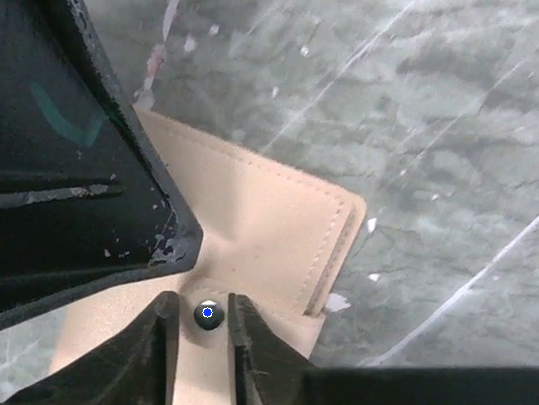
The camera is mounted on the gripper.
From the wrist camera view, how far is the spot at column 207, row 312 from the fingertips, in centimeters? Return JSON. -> {"result_cm": 0.9}
